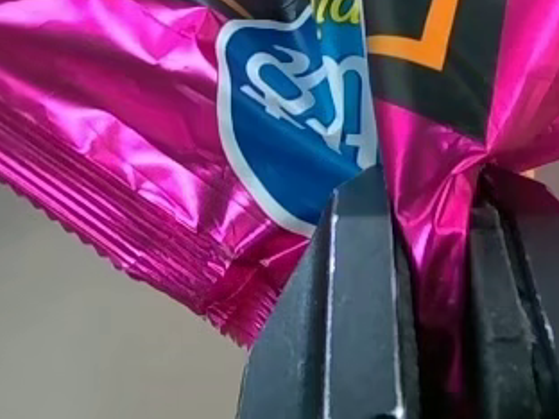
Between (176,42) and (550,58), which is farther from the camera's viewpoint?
(176,42)

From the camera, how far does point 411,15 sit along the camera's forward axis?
0.268 feet

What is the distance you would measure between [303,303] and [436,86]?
29mm

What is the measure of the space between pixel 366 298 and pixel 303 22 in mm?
58

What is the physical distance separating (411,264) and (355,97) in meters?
0.03

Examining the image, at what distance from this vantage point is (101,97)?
0.348 feet

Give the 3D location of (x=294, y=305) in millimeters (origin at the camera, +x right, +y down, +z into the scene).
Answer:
(2, 9, 67)

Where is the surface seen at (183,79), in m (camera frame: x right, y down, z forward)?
(-0.014, -0.019, 0.106)

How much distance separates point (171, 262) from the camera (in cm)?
10.2

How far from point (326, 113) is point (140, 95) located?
0.092 ft

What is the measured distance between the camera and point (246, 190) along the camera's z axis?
0.10 m

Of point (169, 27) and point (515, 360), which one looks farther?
point (169, 27)

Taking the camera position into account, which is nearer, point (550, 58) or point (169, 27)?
point (550, 58)

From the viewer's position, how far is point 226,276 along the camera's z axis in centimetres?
10.2

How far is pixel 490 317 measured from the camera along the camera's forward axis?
63mm

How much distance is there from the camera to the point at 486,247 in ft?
0.23

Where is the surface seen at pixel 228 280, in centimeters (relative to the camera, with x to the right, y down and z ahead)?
(-0.7, 1.0, 10.2)

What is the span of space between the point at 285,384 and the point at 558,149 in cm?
5.1

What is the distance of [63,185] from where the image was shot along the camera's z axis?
0.11 metres

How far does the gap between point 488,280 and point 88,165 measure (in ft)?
0.20

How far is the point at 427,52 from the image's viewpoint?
0.08 m
